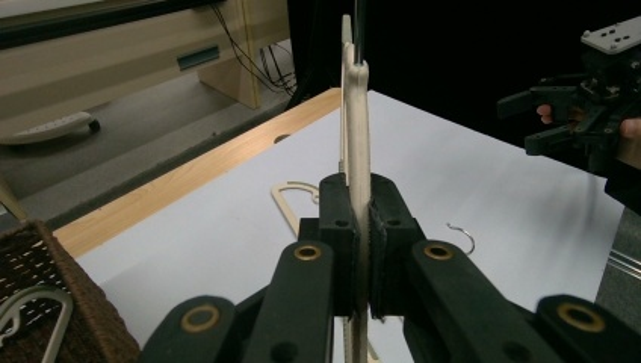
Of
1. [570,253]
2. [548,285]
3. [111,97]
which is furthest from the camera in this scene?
[111,97]

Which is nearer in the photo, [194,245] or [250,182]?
[194,245]

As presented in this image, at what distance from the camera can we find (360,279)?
87mm

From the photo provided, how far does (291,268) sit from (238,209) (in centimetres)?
42.5

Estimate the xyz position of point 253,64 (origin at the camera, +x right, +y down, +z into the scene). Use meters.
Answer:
(-0.355, -0.616, 1.718)

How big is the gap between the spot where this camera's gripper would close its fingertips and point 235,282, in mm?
318

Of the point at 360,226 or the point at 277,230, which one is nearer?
the point at 360,226

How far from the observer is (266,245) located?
16.89 inches

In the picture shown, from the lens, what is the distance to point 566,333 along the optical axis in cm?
5.1

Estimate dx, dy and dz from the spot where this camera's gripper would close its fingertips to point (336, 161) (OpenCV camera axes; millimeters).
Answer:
(17, -43, 445)

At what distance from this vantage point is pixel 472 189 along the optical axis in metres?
0.51

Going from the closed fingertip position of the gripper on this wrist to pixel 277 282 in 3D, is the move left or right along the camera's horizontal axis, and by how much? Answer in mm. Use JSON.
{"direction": "left", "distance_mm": 18}

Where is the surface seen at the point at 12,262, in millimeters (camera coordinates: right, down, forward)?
(-287, 75, 304)

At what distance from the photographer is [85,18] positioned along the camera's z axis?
0.88 m

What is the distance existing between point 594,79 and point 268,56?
5.926 feet

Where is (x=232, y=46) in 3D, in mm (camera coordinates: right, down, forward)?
(-437, -667, 1609)

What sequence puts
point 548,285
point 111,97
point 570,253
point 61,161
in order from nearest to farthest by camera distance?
point 548,285, point 570,253, point 111,97, point 61,161

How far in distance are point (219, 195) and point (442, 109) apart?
939 millimetres

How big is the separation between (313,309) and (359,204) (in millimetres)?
40

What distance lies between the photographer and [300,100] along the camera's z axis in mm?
1684

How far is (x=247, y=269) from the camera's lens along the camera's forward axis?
40.2 centimetres

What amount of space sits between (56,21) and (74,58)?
396 millimetres

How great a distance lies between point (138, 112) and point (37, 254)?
178.5 centimetres

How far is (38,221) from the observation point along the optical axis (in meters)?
0.30

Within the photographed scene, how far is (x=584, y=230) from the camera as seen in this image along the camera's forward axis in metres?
0.45

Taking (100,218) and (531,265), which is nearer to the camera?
(531,265)

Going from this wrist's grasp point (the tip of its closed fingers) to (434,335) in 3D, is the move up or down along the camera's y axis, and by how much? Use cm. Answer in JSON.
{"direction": "down", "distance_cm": 2.4}
